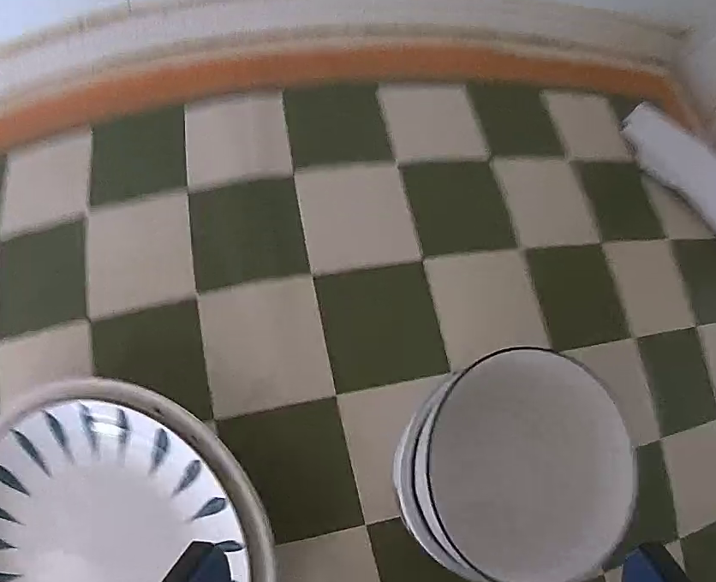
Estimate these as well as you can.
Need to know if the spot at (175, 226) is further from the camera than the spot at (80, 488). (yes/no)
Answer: Yes
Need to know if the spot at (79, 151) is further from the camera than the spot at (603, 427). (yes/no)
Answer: Yes
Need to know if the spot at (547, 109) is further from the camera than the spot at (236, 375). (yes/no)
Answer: Yes
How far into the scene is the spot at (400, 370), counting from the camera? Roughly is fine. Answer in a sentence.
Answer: From the lens, the spot at (400, 370) is about 0.33 m away.
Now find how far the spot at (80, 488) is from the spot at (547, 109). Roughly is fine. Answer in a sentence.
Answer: The 3D distance between the spot at (547, 109) and the spot at (80, 488) comes to 0.45 m.
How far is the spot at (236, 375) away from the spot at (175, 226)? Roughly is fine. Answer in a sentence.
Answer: A straight line from the spot at (236, 375) to the spot at (175, 226) would be 0.11 m long.
